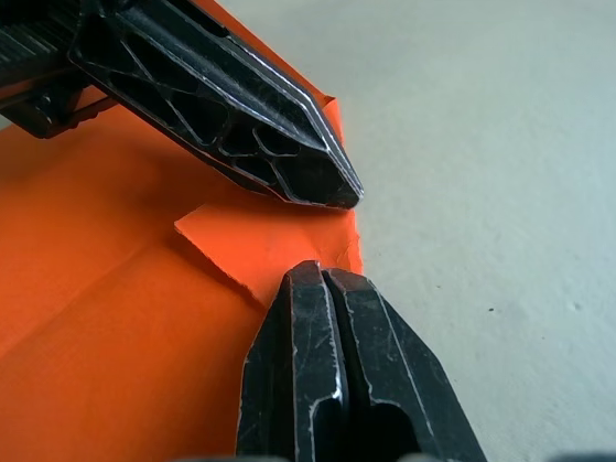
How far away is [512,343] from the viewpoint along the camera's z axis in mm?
97

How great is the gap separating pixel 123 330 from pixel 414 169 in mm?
93

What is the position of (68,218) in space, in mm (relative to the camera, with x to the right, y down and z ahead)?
(-65, -3, 115)

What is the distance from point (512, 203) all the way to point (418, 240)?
31 mm

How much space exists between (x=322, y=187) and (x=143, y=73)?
0.050 meters

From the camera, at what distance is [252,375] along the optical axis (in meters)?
0.064

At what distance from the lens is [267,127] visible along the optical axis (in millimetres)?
100

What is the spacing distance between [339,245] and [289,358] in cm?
5.6

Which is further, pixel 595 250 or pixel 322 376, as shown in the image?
pixel 595 250

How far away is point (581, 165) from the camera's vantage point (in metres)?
0.132

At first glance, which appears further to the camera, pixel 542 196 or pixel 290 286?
pixel 542 196

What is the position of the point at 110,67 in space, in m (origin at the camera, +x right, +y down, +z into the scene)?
(-0.045, -0.037, 0.096)

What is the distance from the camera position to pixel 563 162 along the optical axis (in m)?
0.134

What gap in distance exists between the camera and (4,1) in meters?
0.090

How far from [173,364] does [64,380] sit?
0.077ft

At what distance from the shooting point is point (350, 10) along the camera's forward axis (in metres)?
0.196

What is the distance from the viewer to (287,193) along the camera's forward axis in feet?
0.365

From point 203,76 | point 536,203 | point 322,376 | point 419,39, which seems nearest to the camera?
point 322,376

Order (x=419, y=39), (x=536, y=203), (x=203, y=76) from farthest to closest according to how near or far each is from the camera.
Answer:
(x=419, y=39)
(x=536, y=203)
(x=203, y=76)

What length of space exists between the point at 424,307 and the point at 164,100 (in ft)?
0.257

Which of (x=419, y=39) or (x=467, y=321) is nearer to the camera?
(x=467, y=321)

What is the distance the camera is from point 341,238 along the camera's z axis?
0.118m

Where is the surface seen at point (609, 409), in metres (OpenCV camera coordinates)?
(0.060, 0.036, 0.087)
